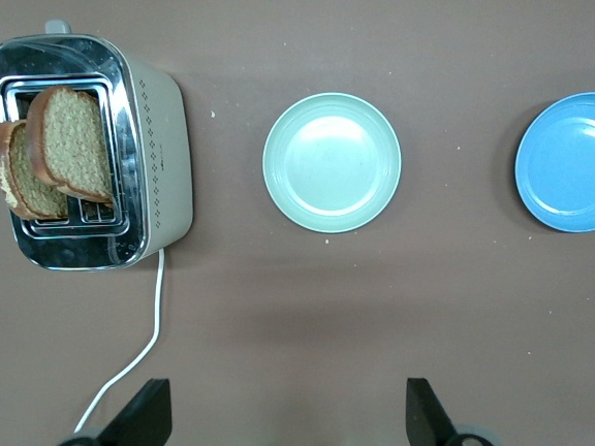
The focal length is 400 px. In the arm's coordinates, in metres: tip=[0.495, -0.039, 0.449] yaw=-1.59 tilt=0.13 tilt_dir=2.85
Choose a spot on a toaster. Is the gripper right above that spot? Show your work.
Toaster: at (153, 149)
Where the gripper would land: (318, 214)
Error right in the picture ≈ -0.185 m
Error up in the picture ≈ 0.100 m
Picture right, in the arm's axes = (cos(yaw), sin(yaw)) = (cos(-1.59), sin(-1.59)) = (-0.019, -1.000)
Picture up, in the arm's axes = (-sin(yaw), cos(yaw)) = (1.000, -0.019)
Move = error right · picture right + error up · picture up = -0.185 · (-0.019, -1.000) + 0.100 · (1.000, -0.019) = (0.104, 0.183) m
New position = tip + move = (0.495, -0.039) + (0.104, 0.183) = (0.599, 0.144) m
Distance to move = √(0.104² + 0.183²) = 0.210 m
Lined up (within 0.02 m)? 0.210 ≥ 0.02, so no
